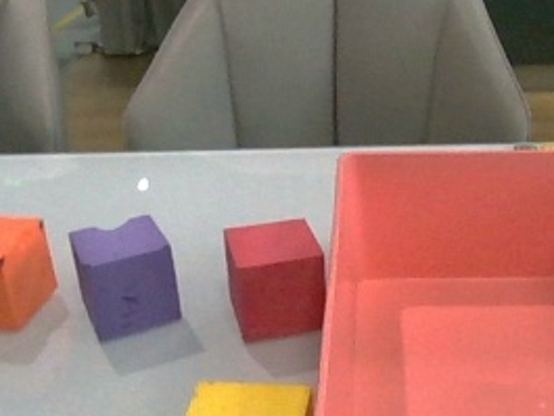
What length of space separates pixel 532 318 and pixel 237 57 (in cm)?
61.9

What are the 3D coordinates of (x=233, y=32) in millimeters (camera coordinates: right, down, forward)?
(-53, -220, 1080)

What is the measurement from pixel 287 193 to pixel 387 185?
0.674 feet

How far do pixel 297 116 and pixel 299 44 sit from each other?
90 millimetres

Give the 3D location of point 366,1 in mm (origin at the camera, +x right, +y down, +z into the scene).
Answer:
(116, -261, 1070)

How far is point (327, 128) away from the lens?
43.61 inches

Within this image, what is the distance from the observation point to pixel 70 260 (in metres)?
0.700

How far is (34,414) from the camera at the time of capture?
523 mm

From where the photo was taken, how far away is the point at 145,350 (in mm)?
578

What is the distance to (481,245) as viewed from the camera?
61.4cm

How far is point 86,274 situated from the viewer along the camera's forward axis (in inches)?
22.18

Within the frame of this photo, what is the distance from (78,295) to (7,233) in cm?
7.3

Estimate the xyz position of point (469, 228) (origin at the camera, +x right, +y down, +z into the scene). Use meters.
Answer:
(0.143, 0.016, 0.609)

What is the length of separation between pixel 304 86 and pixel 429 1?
0.191 meters

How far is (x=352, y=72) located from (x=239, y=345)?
1.933ft

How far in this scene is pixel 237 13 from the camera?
1.080 meters

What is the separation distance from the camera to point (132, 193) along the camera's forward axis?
0.815m

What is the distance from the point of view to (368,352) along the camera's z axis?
552mm
